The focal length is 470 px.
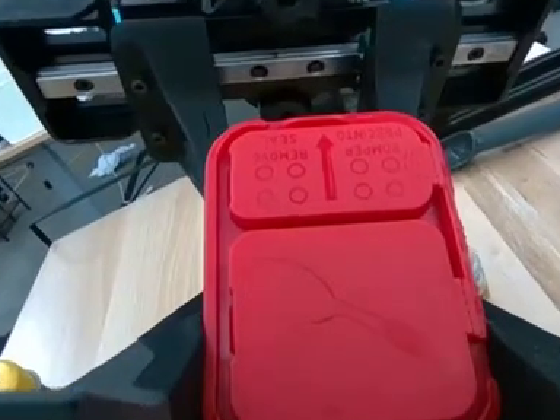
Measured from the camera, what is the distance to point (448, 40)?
0.150m

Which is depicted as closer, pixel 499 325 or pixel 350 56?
pixel 499 325

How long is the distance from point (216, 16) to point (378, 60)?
0.055 m

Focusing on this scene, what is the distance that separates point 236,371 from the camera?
2.94 inches

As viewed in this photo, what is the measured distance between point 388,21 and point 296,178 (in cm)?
8.1

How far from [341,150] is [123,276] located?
1.219 feet

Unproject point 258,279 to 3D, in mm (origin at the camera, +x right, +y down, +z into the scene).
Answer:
(-4, 12, 81)

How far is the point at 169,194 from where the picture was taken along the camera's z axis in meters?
0.517

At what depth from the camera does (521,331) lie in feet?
0.254

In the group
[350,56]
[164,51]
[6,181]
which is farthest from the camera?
[6,181]

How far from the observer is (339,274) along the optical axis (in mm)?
81

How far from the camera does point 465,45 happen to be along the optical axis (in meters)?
0.169

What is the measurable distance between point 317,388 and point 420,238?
0.032 m

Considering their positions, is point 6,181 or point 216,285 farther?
point 6,181

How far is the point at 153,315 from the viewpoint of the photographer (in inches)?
14.04

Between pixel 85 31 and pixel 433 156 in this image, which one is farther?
pixel 85 31

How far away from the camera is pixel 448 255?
0.276ft

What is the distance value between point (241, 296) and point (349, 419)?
26mm

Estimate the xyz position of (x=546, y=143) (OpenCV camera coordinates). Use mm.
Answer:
(309, -77, 534)

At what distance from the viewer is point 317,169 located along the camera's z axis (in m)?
0.089

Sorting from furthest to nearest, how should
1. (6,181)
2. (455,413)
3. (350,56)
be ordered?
(6,181) > (350,56) > (455,413)

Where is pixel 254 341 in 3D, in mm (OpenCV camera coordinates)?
(-4, 22, 76)

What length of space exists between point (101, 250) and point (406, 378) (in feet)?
1.505
